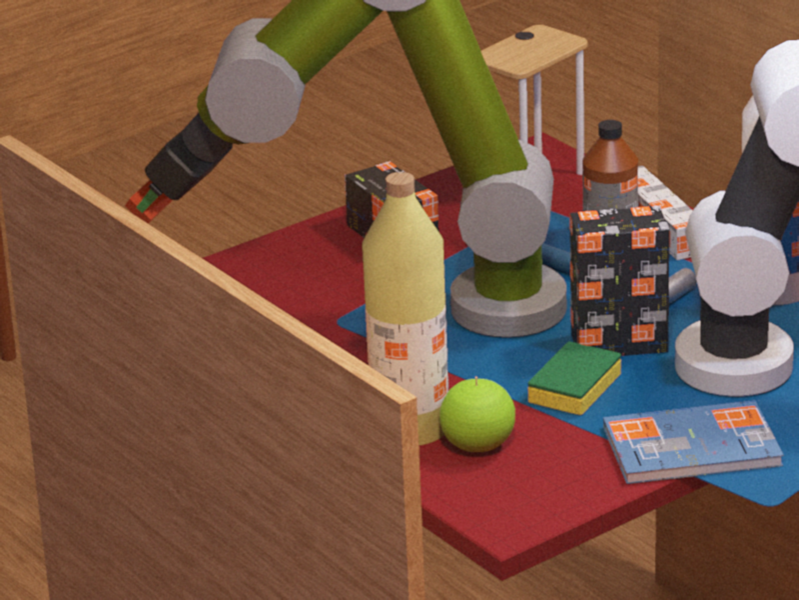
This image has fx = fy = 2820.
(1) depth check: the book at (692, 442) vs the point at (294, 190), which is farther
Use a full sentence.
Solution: Ranking the book at (692, 442) and the point at (294, 190) by depth, the farther comes out as the point at (294, 190).
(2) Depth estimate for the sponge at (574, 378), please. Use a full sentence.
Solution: The depth of the sponge at (574, 378) is 10.5 feet.
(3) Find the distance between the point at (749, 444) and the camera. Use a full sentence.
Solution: The point at (749, 444) has a depth from the camera of 10.2 feet.
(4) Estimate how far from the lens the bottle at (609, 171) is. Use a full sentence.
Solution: From where the picture was taken, the bottle at (609, 171) is about 11.4 feet away.
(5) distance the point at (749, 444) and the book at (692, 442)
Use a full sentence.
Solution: The segment joining the point at (749, 444) and the book at (692, 442) has a length of 0.2 feet.
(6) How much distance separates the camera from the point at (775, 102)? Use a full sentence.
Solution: The camera sees the point at (775, 102) at a depth of 10.0 feet.
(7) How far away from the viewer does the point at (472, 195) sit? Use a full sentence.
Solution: The photo places the point at (472, 195) at a depth of 10.7 feet.
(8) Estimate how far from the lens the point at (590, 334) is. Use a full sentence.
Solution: The camera is separated from the point at (590, 334) by 10.8 feet.
